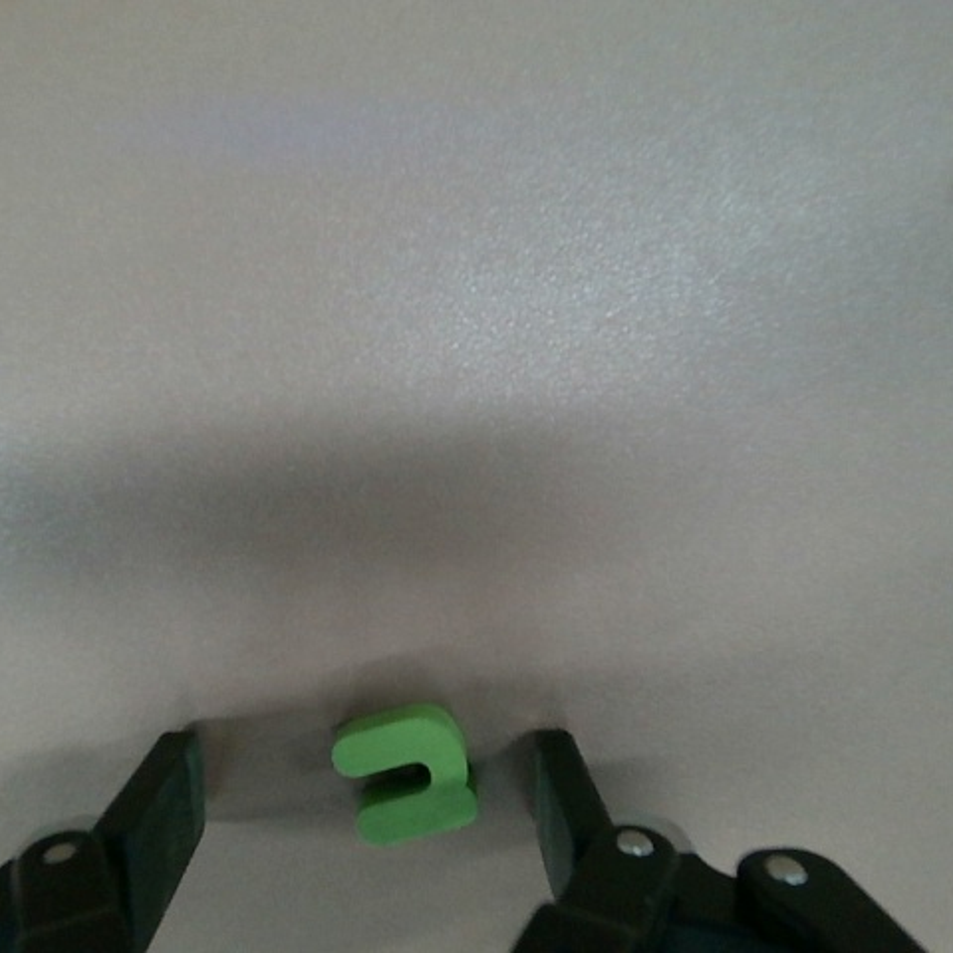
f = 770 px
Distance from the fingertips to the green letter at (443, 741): 0.030 m.
